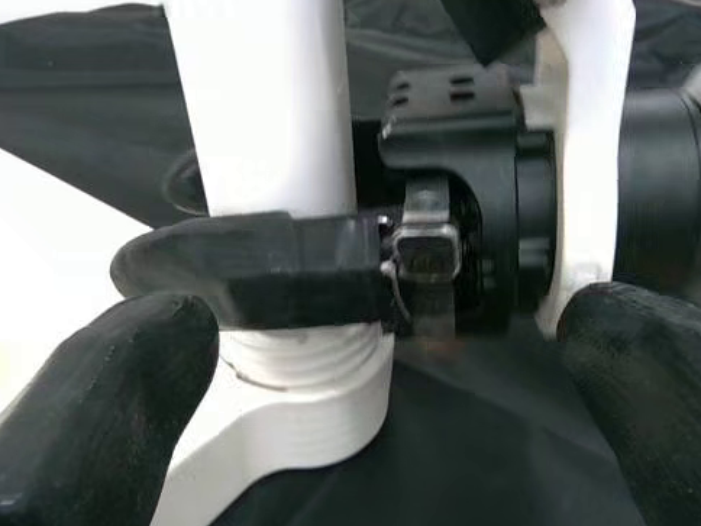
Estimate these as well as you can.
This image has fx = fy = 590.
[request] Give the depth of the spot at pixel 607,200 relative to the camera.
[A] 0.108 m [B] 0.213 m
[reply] A
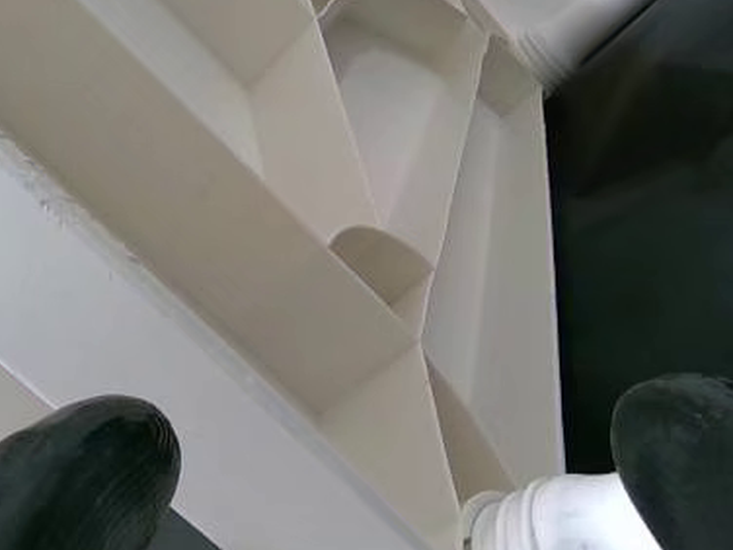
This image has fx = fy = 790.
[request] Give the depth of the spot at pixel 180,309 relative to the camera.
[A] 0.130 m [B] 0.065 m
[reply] A
